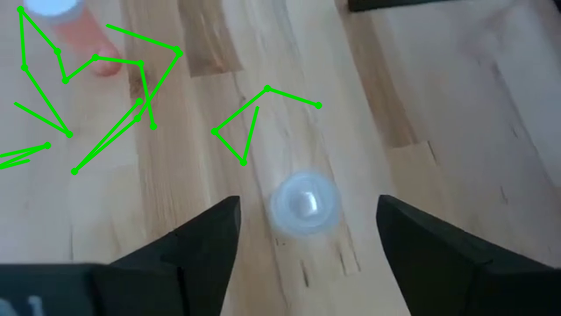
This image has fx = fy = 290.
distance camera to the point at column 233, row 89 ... 22 cm
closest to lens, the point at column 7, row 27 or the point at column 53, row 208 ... The point at column 53, row 208
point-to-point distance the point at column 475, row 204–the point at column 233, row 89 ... 20 cm
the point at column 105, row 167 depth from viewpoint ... 19 cm
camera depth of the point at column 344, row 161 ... 21 cm
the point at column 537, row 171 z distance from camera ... 23 cm
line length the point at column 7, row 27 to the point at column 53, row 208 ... 14 cm
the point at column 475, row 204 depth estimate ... 21 cm
